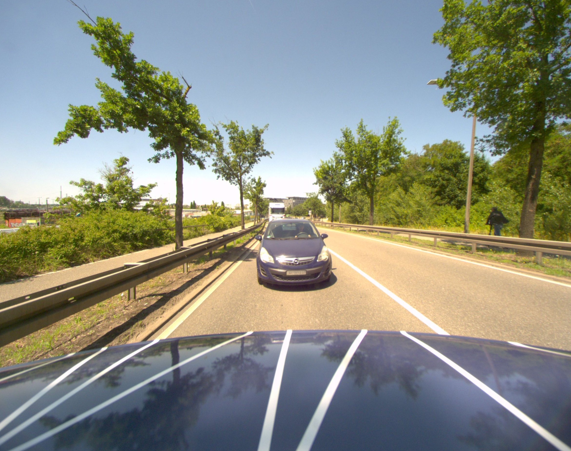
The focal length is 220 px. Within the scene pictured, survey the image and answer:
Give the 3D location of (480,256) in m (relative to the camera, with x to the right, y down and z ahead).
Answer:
(7.08, 1.11, 7.90)

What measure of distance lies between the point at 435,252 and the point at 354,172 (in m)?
12.5

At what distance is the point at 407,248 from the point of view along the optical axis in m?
10.3

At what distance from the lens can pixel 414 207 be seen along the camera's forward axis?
879 inches

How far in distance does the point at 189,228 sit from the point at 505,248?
15459 millimetres

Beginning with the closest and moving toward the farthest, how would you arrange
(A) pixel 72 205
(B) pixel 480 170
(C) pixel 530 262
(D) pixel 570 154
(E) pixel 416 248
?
(C) pixel 530 262
(E) pixel 416 248
(A) pixel 72 205
(D) pixel 570 154
(B) pixel 480 170

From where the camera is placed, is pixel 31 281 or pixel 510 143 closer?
pixel 31 281

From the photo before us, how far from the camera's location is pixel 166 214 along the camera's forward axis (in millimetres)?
24036

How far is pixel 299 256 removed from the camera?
4.60m

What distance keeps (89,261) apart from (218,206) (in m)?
33.1

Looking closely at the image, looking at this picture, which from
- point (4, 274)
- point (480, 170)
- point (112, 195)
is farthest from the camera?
point (480, 170)

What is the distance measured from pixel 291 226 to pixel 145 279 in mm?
3596

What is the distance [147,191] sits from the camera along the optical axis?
42.0ft

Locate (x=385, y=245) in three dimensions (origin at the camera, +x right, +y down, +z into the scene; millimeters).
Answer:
(5370, 1066, 11759)

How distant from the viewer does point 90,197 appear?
1200cm

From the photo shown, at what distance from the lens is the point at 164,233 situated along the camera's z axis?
12.5 meters

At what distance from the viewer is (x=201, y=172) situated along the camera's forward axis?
7.37 m

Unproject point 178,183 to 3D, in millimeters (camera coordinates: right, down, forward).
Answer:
(-3205, -1280, 6724)

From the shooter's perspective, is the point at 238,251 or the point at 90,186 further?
the point at 90,186

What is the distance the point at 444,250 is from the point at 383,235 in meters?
7.76

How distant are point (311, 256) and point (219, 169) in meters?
14.8

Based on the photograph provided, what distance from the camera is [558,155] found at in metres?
16.1

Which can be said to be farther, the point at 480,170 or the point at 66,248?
the point at 480,170
